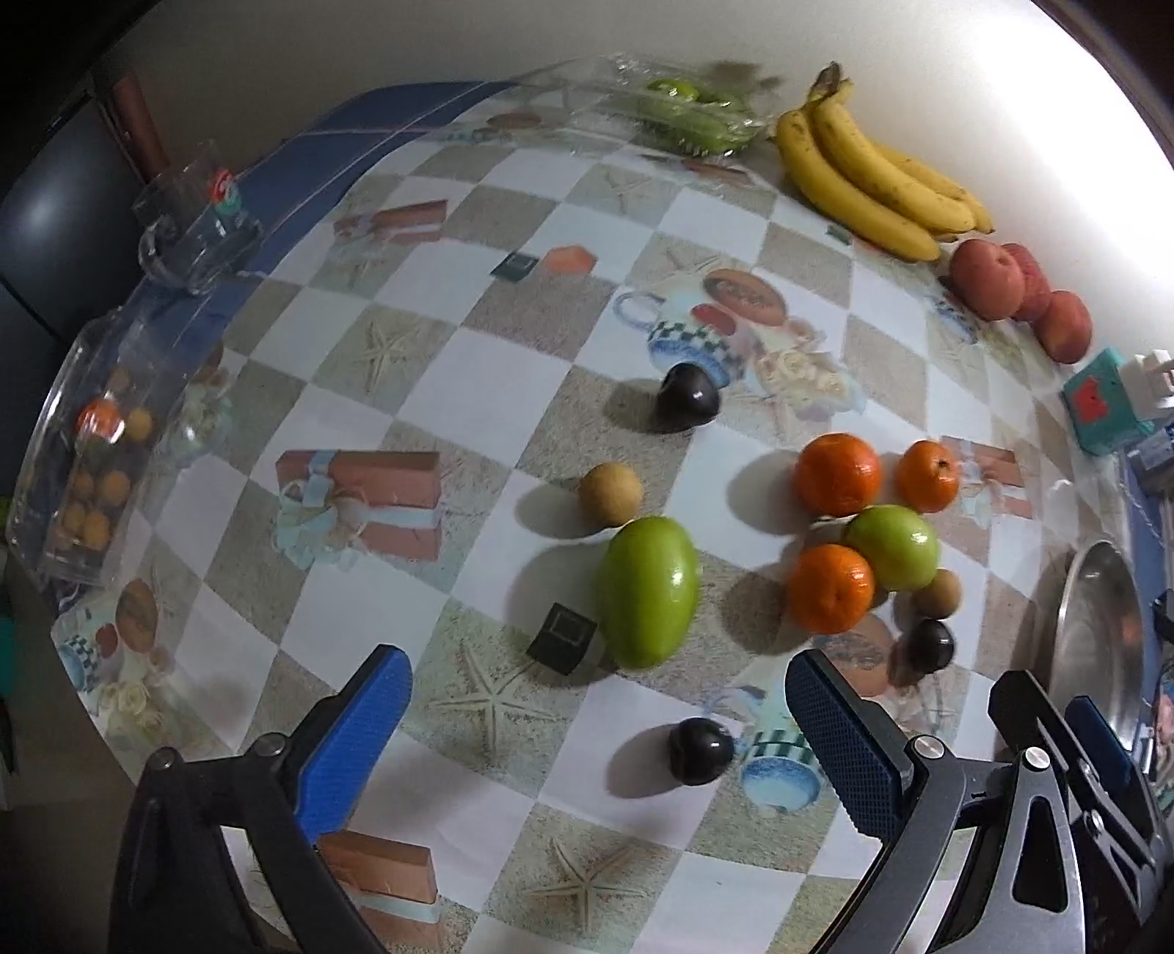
(1) Which is the narrower of the two in the real world, the green fruit located at (650,584) or the dark cherry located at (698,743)? Format: JSON
Solution: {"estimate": "dark cherry"}
(2) Can you tell me if the green fruit located at (650,584) is right or left of the small tan fruit located at (939,601) in this shot? Format: JSON
Solution: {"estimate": "left"}
(3) Which direction, right or left, gets the dark cherry over to the small tan fruit located at (939,601)? Format: JSON
Solution: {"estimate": "right"}
